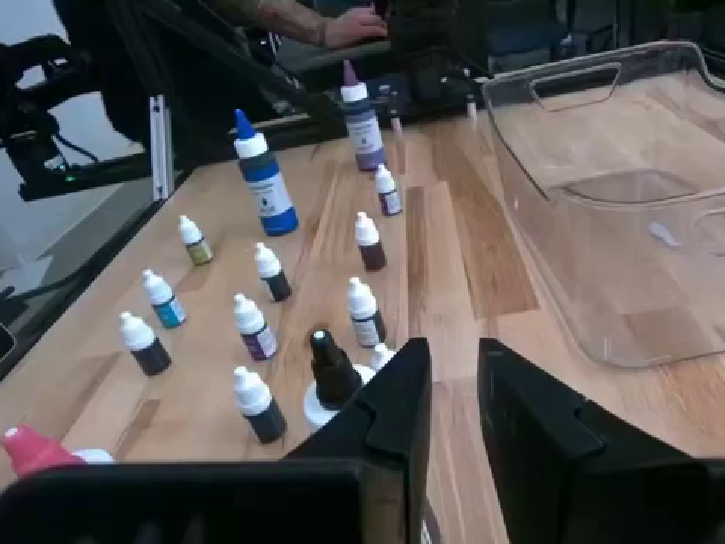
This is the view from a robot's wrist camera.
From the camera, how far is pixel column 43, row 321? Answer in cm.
about 46.6 centimetres

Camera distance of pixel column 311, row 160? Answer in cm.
about 64.2 centimetres

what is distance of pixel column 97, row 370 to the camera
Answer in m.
about 0.363 metres

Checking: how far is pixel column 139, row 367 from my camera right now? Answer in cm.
about 35.5 centimetres

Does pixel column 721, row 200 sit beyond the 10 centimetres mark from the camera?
yep

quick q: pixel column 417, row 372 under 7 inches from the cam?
yep

